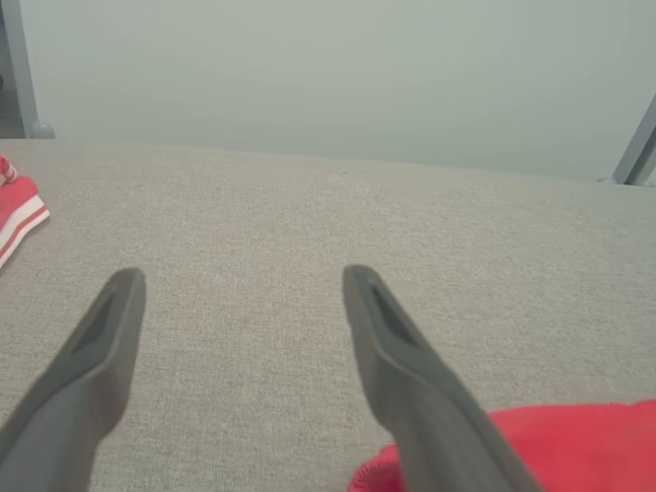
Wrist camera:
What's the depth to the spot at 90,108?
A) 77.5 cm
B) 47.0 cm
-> A
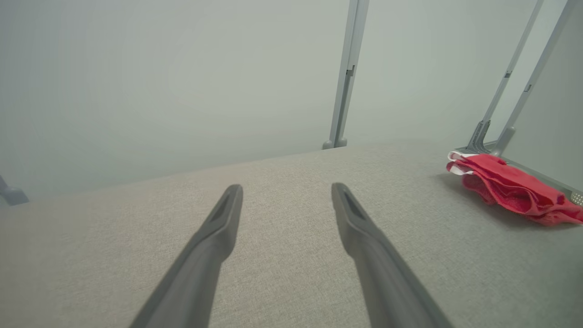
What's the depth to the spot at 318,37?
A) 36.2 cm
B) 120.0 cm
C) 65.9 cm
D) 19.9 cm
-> C
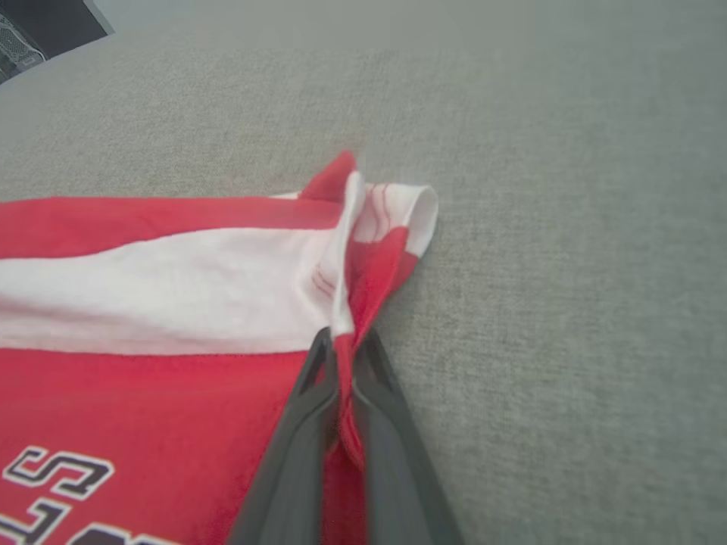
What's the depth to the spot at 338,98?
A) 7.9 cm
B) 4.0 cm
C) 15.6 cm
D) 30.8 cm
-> C
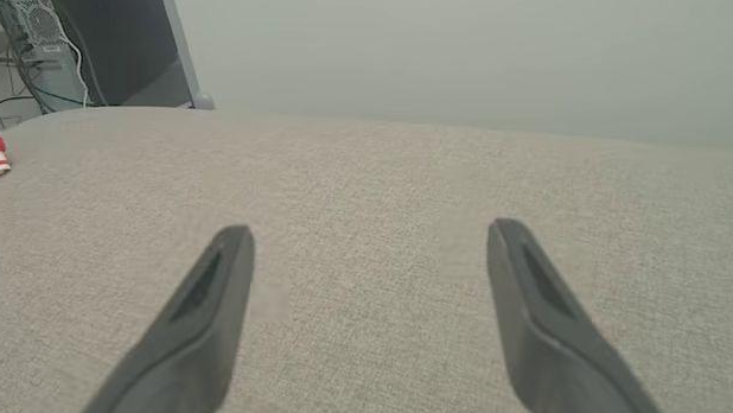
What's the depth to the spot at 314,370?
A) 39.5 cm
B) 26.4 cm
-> B
